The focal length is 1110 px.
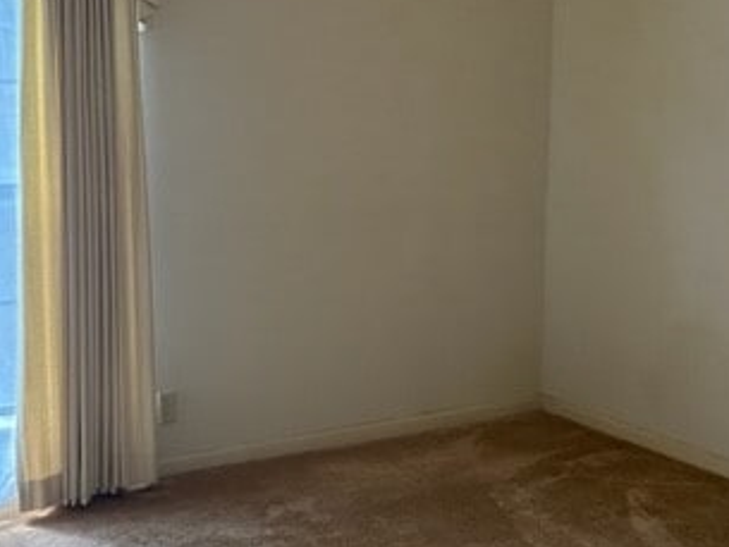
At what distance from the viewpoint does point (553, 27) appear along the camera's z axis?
471 centimetres

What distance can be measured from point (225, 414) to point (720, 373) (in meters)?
1.80

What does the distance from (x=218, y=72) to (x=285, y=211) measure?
58 cm

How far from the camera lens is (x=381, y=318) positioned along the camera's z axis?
174 inches

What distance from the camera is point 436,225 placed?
451 centimetres

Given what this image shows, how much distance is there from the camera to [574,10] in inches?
181

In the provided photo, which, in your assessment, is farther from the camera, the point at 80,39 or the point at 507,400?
the point at 507,400

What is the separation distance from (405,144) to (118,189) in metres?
1.27

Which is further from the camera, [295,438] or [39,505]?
[295,438]

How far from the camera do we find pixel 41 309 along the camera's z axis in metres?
3.55

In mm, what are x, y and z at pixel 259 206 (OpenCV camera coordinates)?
(-386, -245, 4037)

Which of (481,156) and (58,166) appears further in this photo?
(481,156)

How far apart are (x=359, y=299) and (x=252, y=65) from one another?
1.02 m

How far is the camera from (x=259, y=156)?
401 cm

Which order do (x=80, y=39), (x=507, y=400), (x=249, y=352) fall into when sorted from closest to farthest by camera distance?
(x=80, y=39) → (x=249, y=352) → (x=507, y=400)

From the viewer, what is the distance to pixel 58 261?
3.51 meters

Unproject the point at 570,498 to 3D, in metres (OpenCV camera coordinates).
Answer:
(0.69, 0.77, 3.95)

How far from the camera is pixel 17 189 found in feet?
11.4

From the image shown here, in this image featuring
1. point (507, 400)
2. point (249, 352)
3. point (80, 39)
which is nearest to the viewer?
point (80, 39)

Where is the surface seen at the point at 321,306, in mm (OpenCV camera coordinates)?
(-168, 126, 4258)

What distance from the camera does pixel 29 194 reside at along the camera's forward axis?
3465mm

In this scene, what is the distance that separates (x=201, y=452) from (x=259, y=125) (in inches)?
47.6

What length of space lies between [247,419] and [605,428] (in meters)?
1.50
